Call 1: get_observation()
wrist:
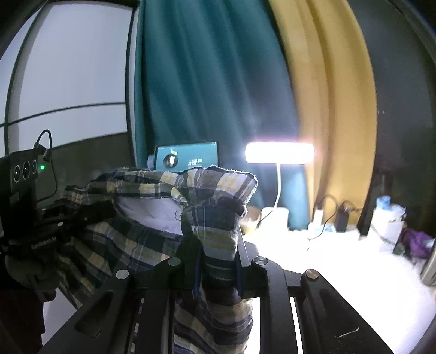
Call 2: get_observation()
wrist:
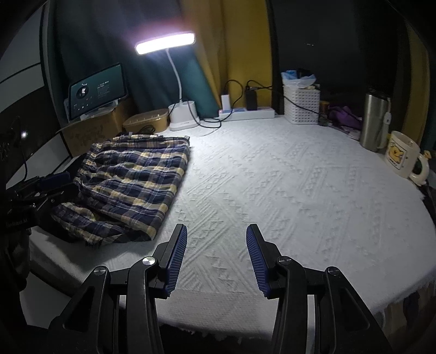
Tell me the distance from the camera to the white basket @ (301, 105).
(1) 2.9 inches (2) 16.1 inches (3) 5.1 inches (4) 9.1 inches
2

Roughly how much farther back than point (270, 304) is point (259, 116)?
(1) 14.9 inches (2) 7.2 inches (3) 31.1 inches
1

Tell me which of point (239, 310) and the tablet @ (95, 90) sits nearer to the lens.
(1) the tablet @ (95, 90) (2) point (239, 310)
2

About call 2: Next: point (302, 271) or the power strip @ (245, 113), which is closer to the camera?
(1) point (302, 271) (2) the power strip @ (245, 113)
1

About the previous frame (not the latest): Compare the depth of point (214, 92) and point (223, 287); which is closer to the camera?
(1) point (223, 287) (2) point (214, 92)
1

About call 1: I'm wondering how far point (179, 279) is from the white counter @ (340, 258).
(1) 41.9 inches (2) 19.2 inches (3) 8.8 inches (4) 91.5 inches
2

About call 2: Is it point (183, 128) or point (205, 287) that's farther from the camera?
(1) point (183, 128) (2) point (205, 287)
1

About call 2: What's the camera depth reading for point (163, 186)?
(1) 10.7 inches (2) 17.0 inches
1

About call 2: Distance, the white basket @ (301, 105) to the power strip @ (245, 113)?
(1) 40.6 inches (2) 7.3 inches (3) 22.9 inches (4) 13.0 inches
2

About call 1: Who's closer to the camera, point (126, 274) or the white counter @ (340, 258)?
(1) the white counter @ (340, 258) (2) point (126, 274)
2

